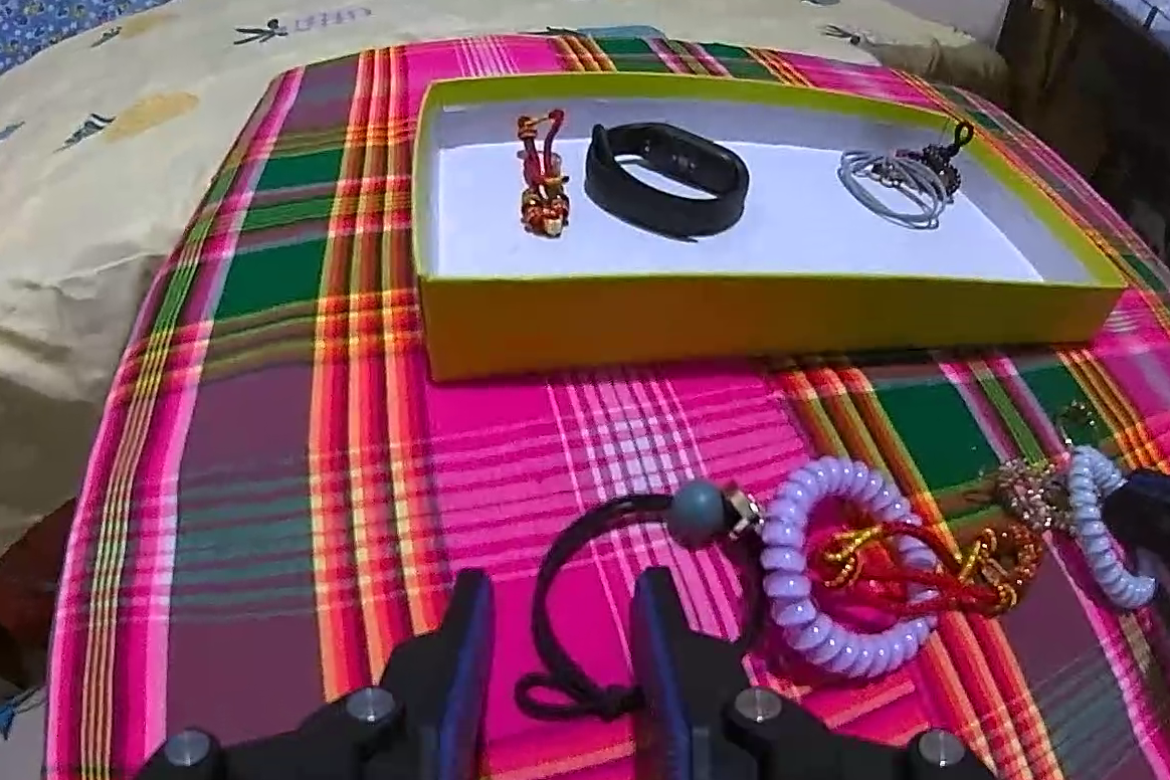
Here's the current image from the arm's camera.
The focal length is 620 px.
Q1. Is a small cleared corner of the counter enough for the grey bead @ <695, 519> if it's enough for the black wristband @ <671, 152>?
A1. Yes

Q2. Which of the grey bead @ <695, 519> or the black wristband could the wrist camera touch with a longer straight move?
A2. The black wristband

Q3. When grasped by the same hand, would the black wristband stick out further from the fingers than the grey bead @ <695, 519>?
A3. Yes

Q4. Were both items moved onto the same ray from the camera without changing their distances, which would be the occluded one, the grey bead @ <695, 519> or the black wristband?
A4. The black wristband

